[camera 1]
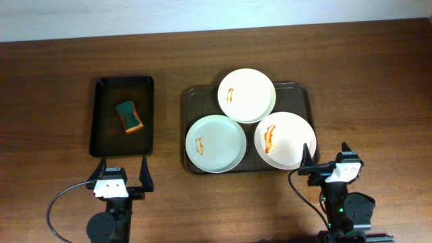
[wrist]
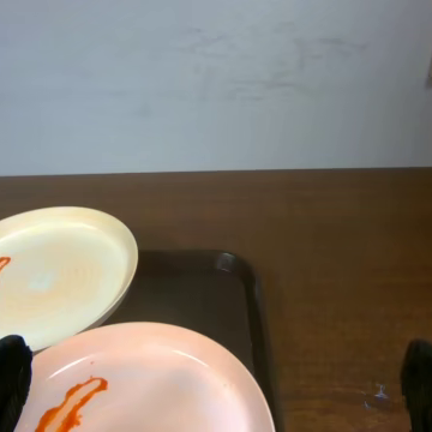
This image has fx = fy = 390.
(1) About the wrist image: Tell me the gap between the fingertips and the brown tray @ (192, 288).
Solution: About 282 mm.
